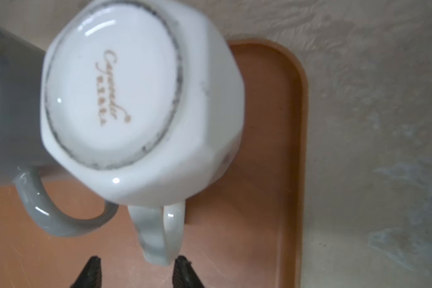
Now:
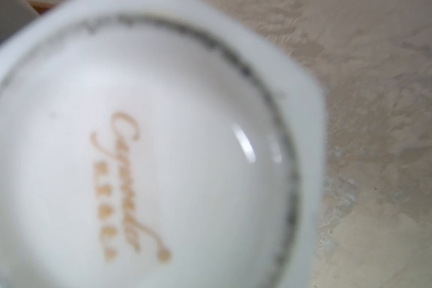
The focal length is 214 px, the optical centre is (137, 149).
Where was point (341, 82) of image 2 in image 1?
[388, 53]
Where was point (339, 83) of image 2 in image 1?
[385, 54]
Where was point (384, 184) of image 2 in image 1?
out of view
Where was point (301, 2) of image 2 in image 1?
out of view
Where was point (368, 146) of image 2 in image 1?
out of view
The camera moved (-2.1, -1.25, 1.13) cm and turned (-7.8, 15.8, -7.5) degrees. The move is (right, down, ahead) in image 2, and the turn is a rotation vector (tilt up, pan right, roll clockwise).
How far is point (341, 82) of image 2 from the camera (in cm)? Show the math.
In image 1: (388, 53)
Lens distortion: small, but non-square pixels can throw off triangulation
Depth ≈ 14.2 cm
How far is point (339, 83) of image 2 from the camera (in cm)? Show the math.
In image 1: (385, 54)
Lens distortion: small, but non-square pixels can throw off triangulation
Depth ≈ 14.2 cm
